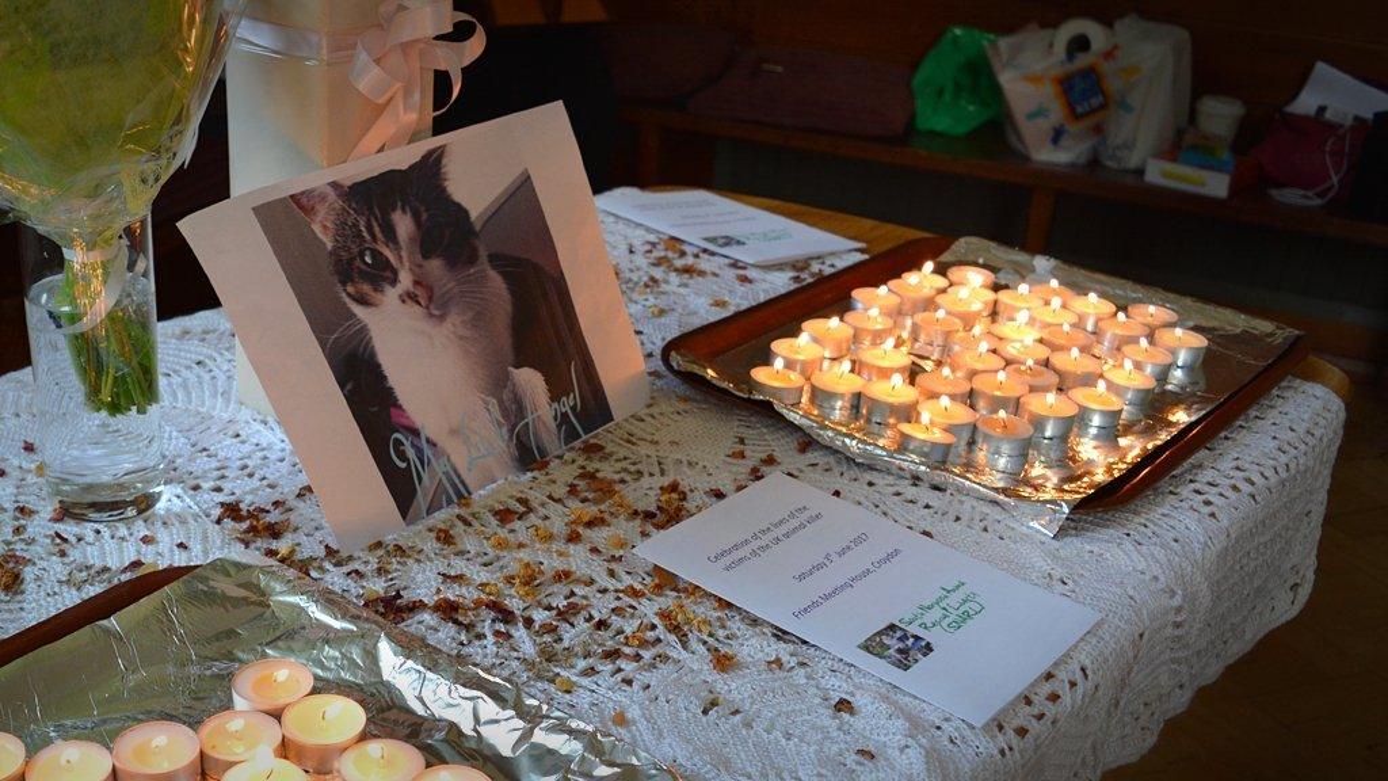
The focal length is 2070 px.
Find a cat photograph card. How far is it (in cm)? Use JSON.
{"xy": [429, 316], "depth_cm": 125.2}
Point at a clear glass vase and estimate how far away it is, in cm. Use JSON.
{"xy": [96, 373], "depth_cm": 117.7}
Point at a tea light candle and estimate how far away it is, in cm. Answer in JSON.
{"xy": [321, 731], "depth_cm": 98.9}
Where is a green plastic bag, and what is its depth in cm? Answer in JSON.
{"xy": [957, 84], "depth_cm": 335.7}
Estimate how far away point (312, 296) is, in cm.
119.2
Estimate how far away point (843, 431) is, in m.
1.341
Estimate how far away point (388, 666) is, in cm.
104.4
